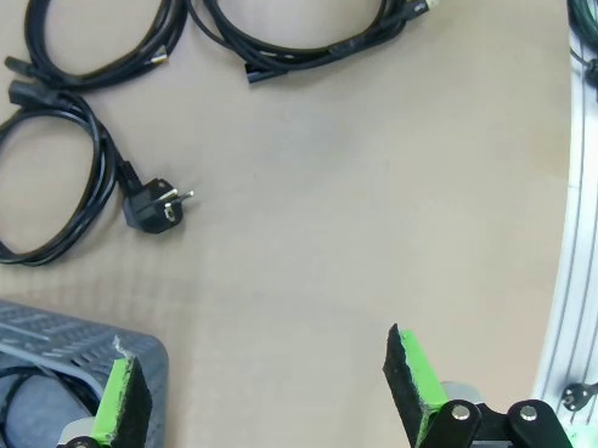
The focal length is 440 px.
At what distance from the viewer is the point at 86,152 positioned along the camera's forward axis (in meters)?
0.331

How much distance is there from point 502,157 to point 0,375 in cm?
46.7

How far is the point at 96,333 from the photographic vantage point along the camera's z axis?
11.57 inches

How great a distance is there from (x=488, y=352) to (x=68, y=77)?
1.342 ft

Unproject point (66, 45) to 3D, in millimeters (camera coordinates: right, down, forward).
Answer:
(-206, -164, 336)

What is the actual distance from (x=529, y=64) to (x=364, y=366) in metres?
0.284

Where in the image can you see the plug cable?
[41,191]

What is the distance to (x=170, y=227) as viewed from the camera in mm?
327

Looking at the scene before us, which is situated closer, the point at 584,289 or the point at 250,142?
the point at 250,142

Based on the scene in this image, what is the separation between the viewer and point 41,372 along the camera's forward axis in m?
0.320

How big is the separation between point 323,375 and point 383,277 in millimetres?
87

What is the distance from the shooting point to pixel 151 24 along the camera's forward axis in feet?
1.093

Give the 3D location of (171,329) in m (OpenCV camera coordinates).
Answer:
(-0.098, 0.081, 0.324)

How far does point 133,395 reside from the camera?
112 mm

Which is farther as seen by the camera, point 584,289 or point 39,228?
point 584,289

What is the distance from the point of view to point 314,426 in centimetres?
31.8

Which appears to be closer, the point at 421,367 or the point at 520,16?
the point at 421,367

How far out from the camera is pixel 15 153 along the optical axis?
333 millimetres
